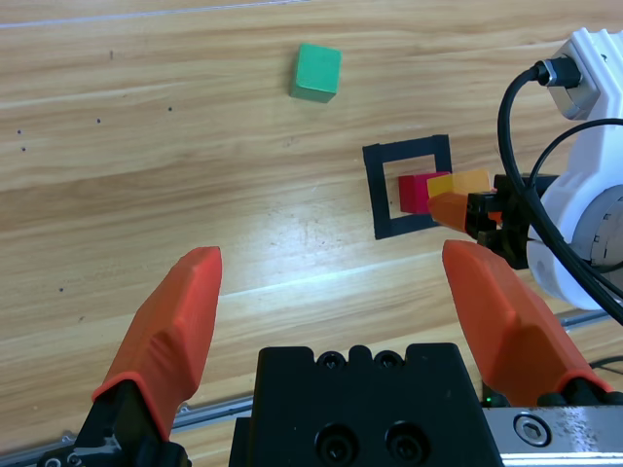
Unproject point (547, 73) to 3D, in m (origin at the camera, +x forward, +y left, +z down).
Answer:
(0.230, -0.144, -0.099)

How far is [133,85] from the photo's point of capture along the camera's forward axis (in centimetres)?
36.4

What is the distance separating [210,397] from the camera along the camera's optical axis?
41.1 centimetres

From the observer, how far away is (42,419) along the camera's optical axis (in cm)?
38.0

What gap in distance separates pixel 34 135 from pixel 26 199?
0.199 ft

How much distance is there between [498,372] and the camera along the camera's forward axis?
10.3 cm

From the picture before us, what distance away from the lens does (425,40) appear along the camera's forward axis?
413 millimetres

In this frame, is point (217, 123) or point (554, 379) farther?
point (217, 123)

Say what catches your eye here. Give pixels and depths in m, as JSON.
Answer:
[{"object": "green cube", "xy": [318, 71], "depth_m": 0.356}]

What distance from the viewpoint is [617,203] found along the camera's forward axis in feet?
0.694

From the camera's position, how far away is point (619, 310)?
0.627 ft

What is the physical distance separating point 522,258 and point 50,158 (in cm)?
41.5

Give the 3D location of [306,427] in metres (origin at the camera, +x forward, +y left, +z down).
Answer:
(0.065, 0.001, 0.033)

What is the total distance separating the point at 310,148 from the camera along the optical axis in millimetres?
403

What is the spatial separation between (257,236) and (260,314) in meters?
0.084

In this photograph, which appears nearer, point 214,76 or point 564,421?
point 564,421

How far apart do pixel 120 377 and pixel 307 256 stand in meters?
0.333

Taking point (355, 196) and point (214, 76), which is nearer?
point (214, 76)
